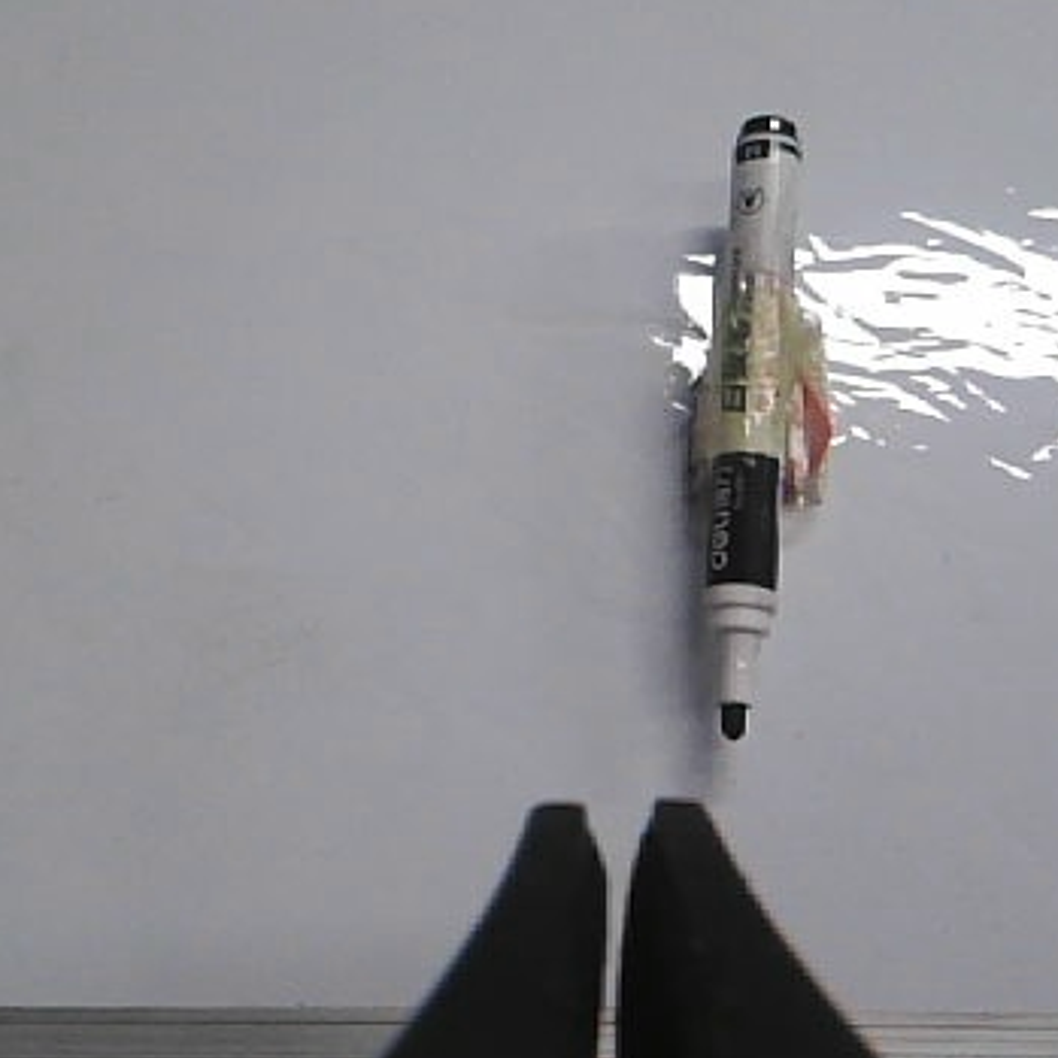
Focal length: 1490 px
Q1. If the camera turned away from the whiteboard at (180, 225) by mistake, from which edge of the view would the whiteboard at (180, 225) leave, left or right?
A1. left

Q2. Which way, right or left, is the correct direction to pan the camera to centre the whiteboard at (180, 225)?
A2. left

